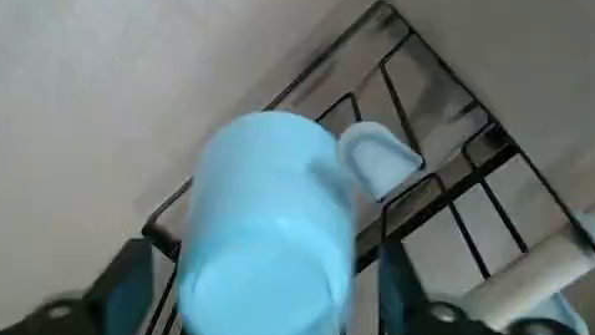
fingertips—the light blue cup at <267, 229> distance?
~0.016m.

